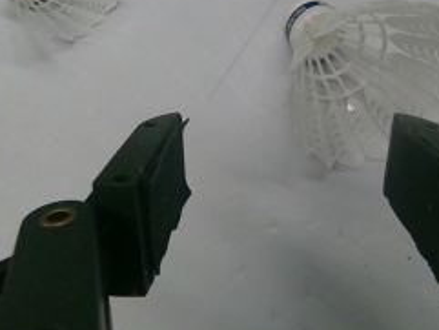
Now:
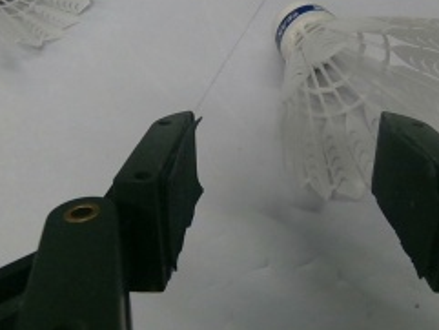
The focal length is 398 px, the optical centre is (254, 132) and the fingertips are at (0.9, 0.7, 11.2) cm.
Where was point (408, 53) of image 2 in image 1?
[403, 40]
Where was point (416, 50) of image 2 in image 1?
[409, 37]
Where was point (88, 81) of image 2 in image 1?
[114, 70]
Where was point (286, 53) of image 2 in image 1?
[294, 43]
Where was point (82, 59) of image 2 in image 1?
[109, 52]
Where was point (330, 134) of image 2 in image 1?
[333, 113]
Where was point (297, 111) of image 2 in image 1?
[303, 93]
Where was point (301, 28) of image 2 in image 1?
[308, 20]
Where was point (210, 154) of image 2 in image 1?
[224, 131]
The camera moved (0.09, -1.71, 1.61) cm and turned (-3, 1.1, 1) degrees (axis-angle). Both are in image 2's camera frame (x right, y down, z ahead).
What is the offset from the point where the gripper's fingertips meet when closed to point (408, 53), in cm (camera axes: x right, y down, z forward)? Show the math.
Match in image 1: (403, 40)
Lens distortion: small
Corrected for the turn = (403, 40) rotated by (3, -1.1, -1) degrees = (395, 16)
Shift in y = 16 − 53 = -37 px
Pixels from centre = 16 − 132 = -116 px
Depth = (focal length × move down − pixels from centre × move ahead) ÷ shift = (398 × (-1.71) − (-116) × 1.61) ÷ (-37) = (-680.58 − (-186.76)) ÷ (-37) = -493.82 ÷ (-37) = 13.3 cm
Right of the camera = (x − centre x) × depth ÷ focal length = (408 − 254) × 13.3 ÷ 398 = 5.1 cm
Down from the camera = (y − centre y) × depth ÷ focal length = (53 − 132) × 13.3 ÷ 398 = -2.6 cm
Offset = (right, down, depth) − fingertips = (5.1, -2.6, 13.3) − (0.9, 0.7, 11.2) = (4.2, -3.3, 2.1) cm
Would the fingertips close on that exact spot? no
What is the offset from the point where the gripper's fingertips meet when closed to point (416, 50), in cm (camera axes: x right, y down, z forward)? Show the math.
Match in image 1: (409, 37)
Lens distortion: small
Corrected for the turn = (409, 37) rotated by (3, -1.1, -1) degrees = (401, 13)
Shift in y = 13 − 50 = -37 px
Pixels from centre = 13 − 132 = -119 px
Depth = (focal length × move down − pixels from centre × move ahead) ÷ shift = (398 × (-1.71) − (-119) × 1.61) ÷ (-37) = (-680.58 − (-191.59)) ÷ (-37) = -488.99 ÷ (-37) = 13.2 cm
Right of the camera = (x − centre x) × depth ÷ focal length = (416 − 254) × 13.2 ÷ 398 = 5.4 cm
Down from the camera = (y − centre y) × depth ÷ focal length = (50 − 132) × 13.2 ÷ 398 = -2.7 cm
Offset = (right, down, depth) − fingertips = (5.4, -2.7, 13.2) − (0.9, 0.7, 11.2) = (4.5, -3.4, 2.0) cm
Would the fingertips close on that exact spot? no
